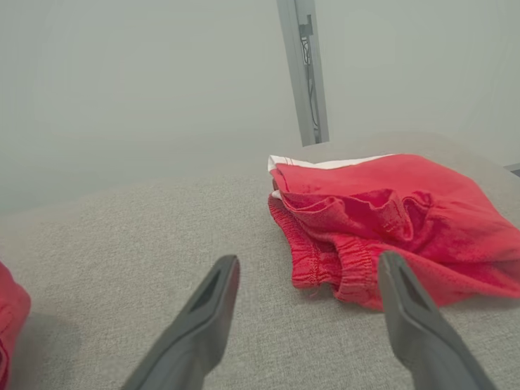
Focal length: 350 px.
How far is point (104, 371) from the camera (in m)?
0.211
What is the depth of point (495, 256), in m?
0.212
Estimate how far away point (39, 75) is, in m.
0.638
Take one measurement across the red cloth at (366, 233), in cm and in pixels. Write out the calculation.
Physical size ≈ 14.5 cm
Edges: (288, 239), (510, 223)
Size in the image = √((510 − 288)² + (239 − 223)²) = 223 px
